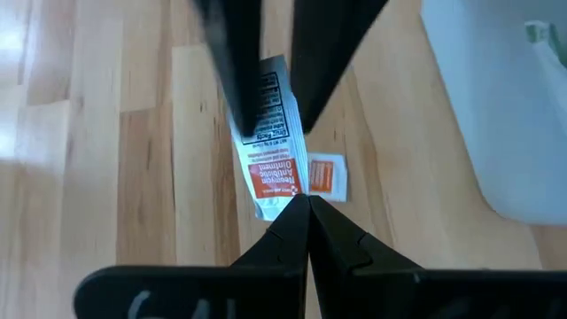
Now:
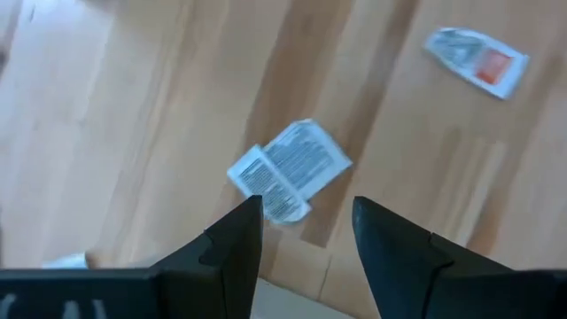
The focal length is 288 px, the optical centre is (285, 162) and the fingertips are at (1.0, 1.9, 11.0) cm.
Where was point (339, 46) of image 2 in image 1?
[177, 224]
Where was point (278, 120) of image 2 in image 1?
out of view
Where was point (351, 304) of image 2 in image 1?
out of view
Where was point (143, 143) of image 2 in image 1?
out of view
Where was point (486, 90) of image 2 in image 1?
[329, 199]
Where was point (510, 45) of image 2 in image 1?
[325, 152]
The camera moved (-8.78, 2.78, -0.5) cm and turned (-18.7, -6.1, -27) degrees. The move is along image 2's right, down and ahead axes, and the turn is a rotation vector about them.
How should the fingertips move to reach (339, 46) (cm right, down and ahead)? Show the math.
Same point in image 1: (177, 224)
Lens distortion: small
Without the rotation = (177, 224) rotated by (18.7, 6.1, 27) degrees = (215, 84)
Shift in x = 215 - 339 = -124 px
Pixels from centre = 215 - 285 = -70 px
Depth = (focal length × move right - pixels from centre × move ahead) / shift = (288 × (-8.78) - (-70) × (-0.5)) / (-124) = (-2528.64 - 35) / (-124) = -2563.64 / (-124) = 20.7 cm
Right of the camera = (x - centre x) × depth / focal length = (339 - 285) × 20.7 / 288 = 3.9 cm
Down from the camera = (y - centre y) × depth / focal length = (46 - 162) × 20.7 / 288 = -8.3 cm
Offset = (right, down, depth) - fingertips = (3.9, -8.3, 20.7) - (1.0, 1.9, 11.0) = (2.9, -10.2, 9.7) cm
Between the fingers? no
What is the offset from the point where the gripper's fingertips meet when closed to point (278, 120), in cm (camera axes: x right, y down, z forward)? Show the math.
Same point in image 1: out of view, so can't triangulate
Depth by eye ≈ 21.3 cm
Right of the camera = (x - centre x) × depth / focal length = (278 - 285) × 21.3 / 288 = -0.5 cm
Down from the camera = (y - centre y) × depth / focal length = (120 - 162) × 21.3 / 288 = -3.1 cm
Offset = (right, down, depth) - fingertips = (-0.5, -3.1, 21.3) - (1.0, 1.9, 11.0) = (-1.5, -5.0, 10.3) cm
Between the fingers? no
